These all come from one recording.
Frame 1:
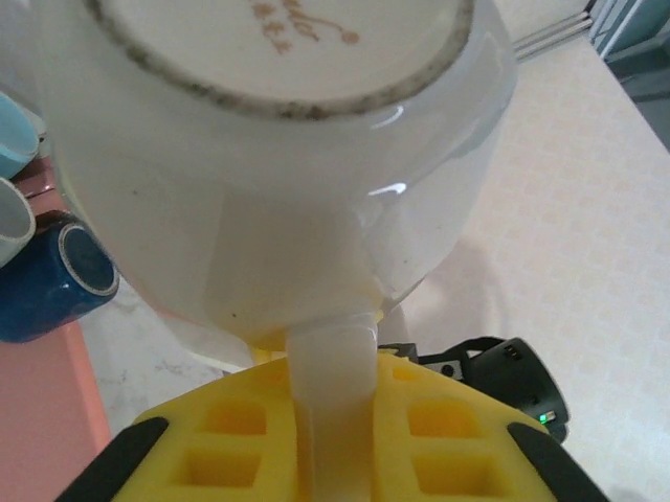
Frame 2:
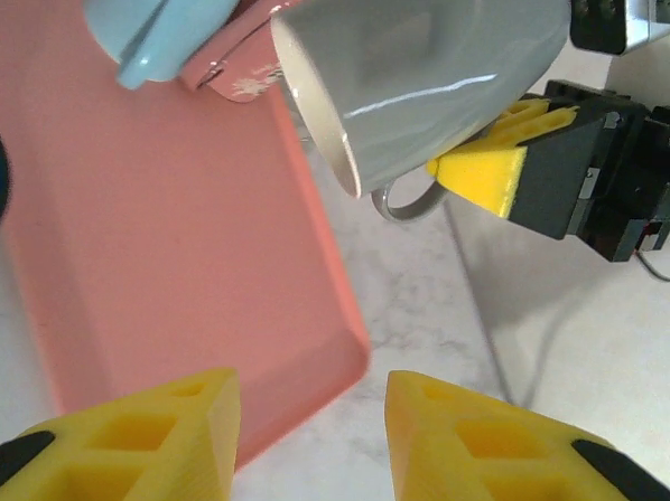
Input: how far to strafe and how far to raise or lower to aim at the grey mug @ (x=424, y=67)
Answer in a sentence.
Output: For the TCP to aim directly at the grey mug @ (x=424, y=67), the required in-plane correction is 37 millimeters right and 55 millimeters up.
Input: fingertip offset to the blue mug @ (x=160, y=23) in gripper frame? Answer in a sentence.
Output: The end effector reaches the blue mug @ (x=160, y=23) with its fingertips after moving 97 millimeters left, 66 millimeters up and 233 millimeters forward.
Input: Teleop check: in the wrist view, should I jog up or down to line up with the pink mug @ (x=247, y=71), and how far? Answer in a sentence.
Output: In the gripper frame, the vertical correction needed to align with the pink mug @ (x=247, y=71) is 28 millimeters up.
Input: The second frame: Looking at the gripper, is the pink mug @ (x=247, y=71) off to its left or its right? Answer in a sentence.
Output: To line up with the pink mug @ (x=247, y=71), the gripper must shift left.
